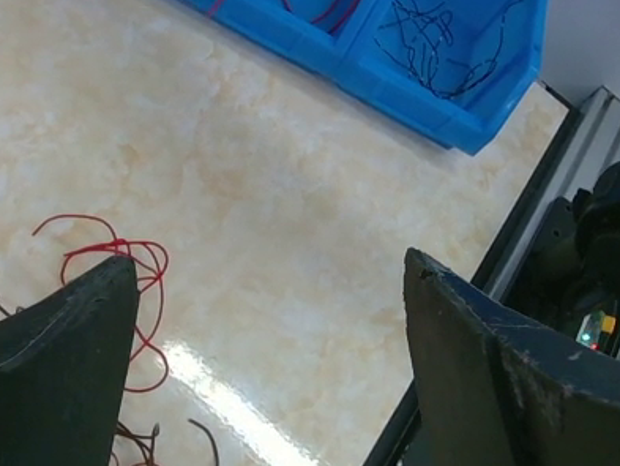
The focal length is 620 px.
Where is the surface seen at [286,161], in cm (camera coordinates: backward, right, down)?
(-52.3, -2.1, -6.1)

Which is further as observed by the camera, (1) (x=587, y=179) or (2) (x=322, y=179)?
(1) (x=587, y=179)

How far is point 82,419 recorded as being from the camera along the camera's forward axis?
10.7 cm

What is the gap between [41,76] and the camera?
46.3 cm

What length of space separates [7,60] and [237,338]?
0.917 feet

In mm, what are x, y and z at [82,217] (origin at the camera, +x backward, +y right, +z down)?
(-429, -162, -11)

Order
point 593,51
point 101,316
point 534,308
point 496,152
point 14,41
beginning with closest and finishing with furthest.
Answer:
point 101,316
point 14,41
point 534,308
point 496,152
point 593,51

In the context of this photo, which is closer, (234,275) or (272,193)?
(234,275)

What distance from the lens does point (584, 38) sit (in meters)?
0.729

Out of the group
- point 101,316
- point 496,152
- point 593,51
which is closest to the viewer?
point 101,316

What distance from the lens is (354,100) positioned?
0.586m

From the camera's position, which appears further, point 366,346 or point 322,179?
point 322,179

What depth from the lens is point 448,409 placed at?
115mm

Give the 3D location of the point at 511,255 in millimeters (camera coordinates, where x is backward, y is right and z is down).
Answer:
(-573, 181, 19)

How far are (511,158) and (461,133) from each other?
10.3 cm

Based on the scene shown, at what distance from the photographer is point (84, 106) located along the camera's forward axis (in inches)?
18.41

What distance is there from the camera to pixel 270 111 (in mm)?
540

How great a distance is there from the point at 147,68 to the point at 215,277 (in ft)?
0.632

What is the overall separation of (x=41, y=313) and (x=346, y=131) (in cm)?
48.1

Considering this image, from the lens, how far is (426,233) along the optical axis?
0.551 meters

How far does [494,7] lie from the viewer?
2.192 ft

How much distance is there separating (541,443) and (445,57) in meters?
0.633

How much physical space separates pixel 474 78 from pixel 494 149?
0.076 meters
